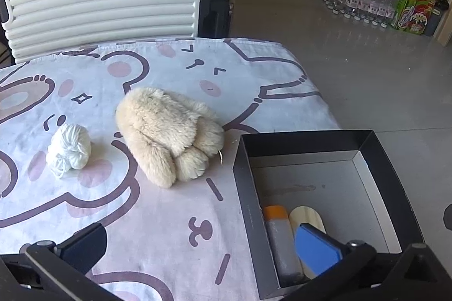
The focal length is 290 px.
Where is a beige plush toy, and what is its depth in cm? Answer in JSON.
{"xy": [171, 134], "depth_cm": 34.0}
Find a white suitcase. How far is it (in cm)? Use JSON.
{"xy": [117, 2], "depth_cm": 48.5}
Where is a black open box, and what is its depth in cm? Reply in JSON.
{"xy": [389, 170], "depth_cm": 32.0}
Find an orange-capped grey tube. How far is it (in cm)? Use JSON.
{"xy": [280, 236], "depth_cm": 28.6}
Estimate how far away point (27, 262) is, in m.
0.080
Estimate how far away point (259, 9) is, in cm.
112.1
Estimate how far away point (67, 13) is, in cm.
47.5
